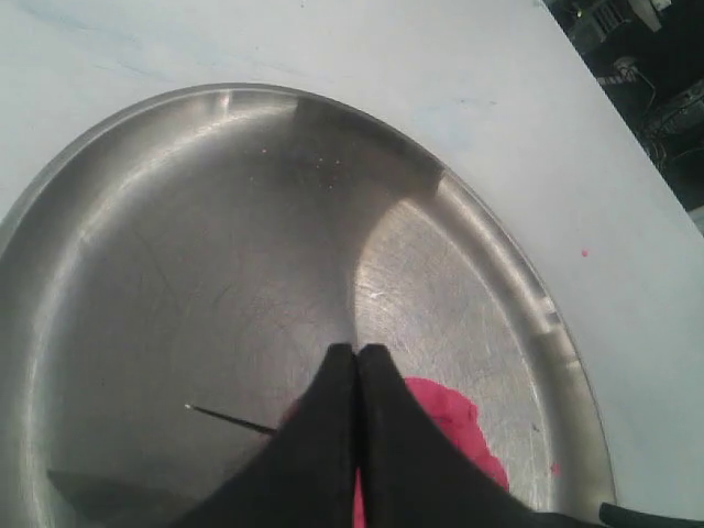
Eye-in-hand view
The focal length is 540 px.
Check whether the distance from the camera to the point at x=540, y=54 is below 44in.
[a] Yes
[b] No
[a] Yes
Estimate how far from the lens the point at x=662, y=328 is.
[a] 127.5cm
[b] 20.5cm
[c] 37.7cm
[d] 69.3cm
[c] 37.7cm
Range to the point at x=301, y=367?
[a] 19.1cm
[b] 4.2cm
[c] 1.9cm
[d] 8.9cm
[a] 19.1cm
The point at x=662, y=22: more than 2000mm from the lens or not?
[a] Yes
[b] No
[a] Yes
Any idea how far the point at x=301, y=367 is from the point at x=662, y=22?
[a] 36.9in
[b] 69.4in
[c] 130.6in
[c] 130.6in
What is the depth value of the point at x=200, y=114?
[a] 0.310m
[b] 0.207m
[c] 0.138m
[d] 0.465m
[b] 0.207m
